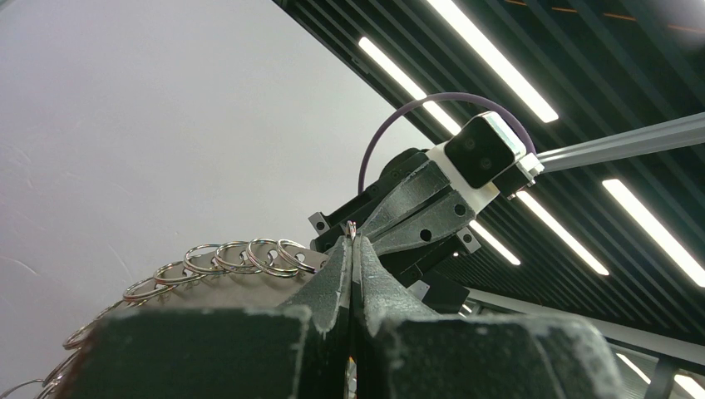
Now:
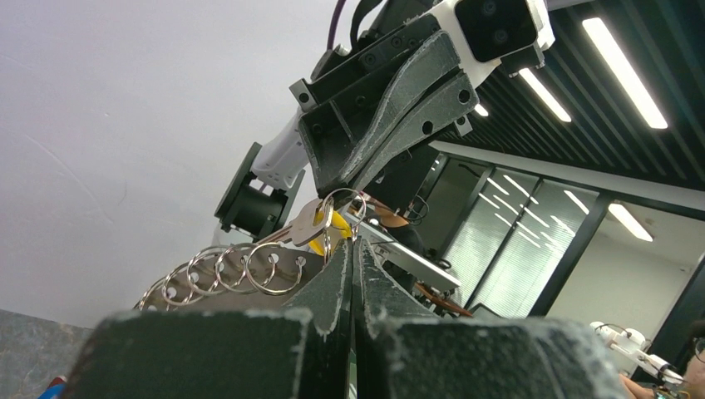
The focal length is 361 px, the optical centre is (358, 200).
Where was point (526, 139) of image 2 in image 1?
[564, 291]
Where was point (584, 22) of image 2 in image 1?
[604, 183]
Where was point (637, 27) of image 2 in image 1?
[657, 189]
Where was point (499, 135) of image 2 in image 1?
[534, 286]
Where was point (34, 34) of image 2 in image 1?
[144, 168]
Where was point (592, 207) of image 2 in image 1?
[653, 376]
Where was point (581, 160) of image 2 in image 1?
[629, 319]
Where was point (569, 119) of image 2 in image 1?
[607, 272]
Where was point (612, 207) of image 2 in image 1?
[679, 378]
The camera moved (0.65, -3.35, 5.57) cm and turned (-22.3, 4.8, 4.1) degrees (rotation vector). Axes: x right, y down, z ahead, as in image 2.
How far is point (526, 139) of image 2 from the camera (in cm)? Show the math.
Match in image 1: (564, 291)
Lens distortion: small
With the camera's turn undone = (564, 291) rotated by (22.3, -4.8, -4.1) degrees = (524, 134)
Shift in y = 134 - 139 = -5 px, too small to triangulate
Estimated depth ~ 409.4 cm
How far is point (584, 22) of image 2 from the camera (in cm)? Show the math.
Match in image 1: (604, 183)
Lens distortion: small
With the camera's turn undone = (604, 183) rotated by (22.3, -4.8, -4.1) degrees = (578, 19)
Shift in x = 578 - 584 = -6 px, too small to triangulate
Estimated depth ~ 223.8 cm
